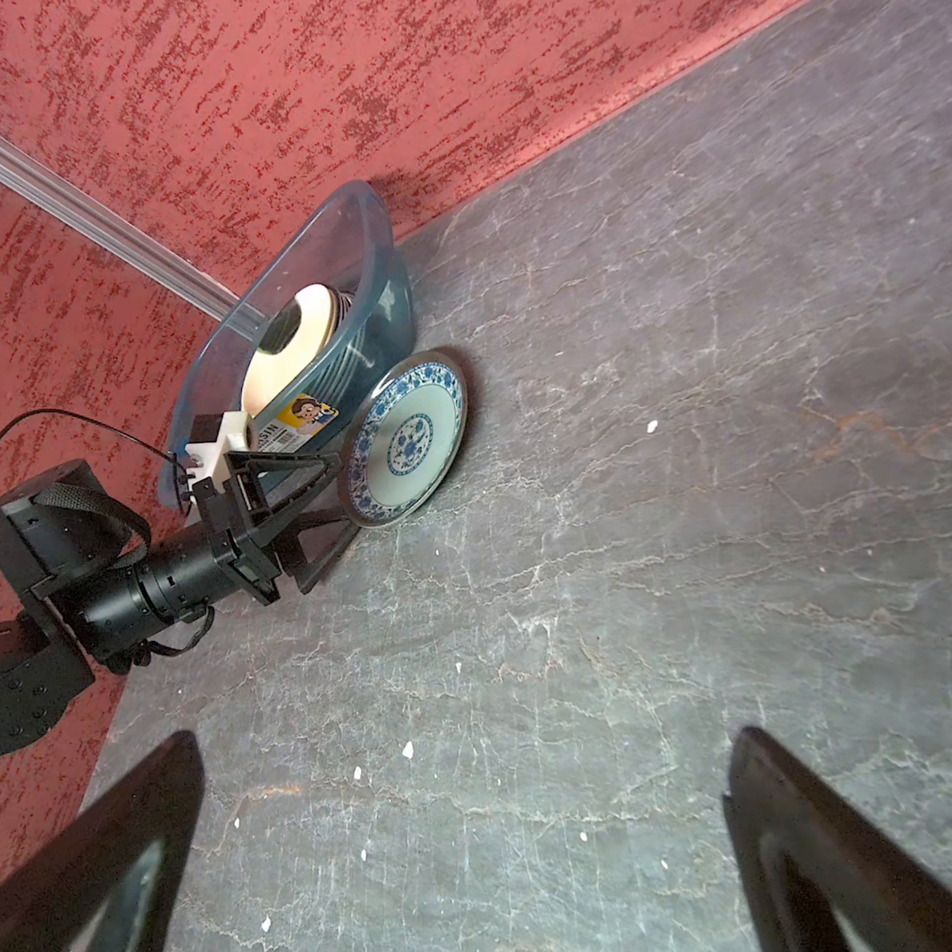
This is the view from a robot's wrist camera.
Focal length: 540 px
[request] distance camera the blue floral plate at column 408, row 441
(Unit: inches)
[reply] about 18.0 inches
[request] How far left or right should I steer the arm to line up with the blue floral plate at column 408, row 441 in inches?
[reply] 1.4 inches to the left
[request] How big is the gap between the gripper tips and the plastic bin at column 393, row 300 in inches?
[reply] about 17.4 inches
